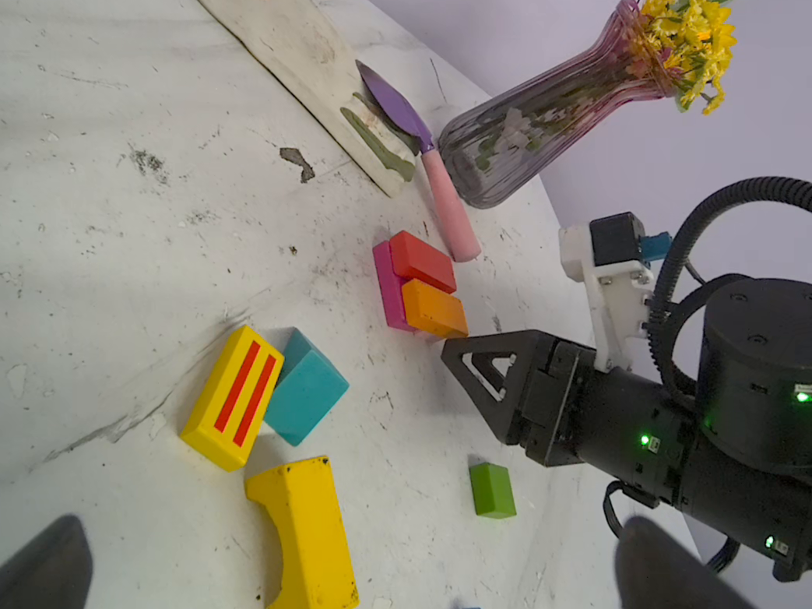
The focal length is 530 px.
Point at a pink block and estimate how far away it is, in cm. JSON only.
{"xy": [389, 280], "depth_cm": 38.5}
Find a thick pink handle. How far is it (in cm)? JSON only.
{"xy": [457, 228], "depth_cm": 48.6}
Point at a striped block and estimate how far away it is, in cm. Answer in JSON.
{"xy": [223, 426], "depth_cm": 22.9}
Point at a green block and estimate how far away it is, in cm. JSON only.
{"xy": [488, 475], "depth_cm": 36.5}
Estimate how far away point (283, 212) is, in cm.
34.2
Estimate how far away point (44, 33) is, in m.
0.265
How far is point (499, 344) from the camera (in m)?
0.342
